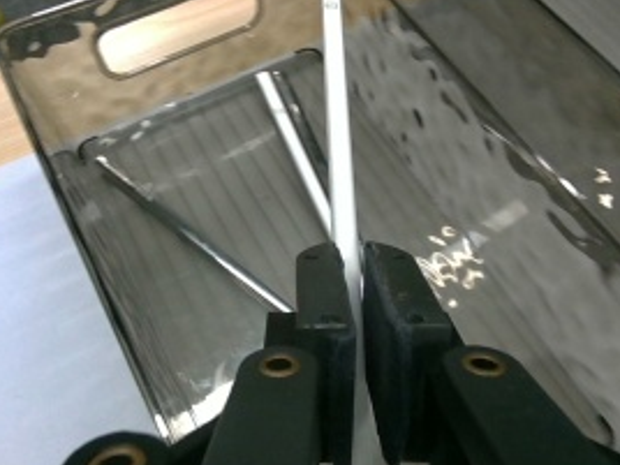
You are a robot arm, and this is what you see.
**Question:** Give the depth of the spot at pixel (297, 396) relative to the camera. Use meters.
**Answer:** The depth is 0.063 meters.

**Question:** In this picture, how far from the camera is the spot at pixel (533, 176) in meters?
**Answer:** Somewhere near 0.183 meters.

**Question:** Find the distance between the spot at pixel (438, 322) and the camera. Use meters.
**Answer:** It's about 0.075 meters away.

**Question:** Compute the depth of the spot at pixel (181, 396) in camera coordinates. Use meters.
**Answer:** Maybe 0.207 meters.

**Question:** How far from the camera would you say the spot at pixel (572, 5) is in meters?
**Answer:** Close to 0.322 meters.

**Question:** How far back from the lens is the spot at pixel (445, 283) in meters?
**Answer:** It's 0.233 meters away.

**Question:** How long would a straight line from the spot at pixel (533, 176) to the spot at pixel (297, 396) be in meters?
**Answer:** Just about 0.152 meters.

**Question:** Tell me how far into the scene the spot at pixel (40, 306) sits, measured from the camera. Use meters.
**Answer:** About 0.226 meters.

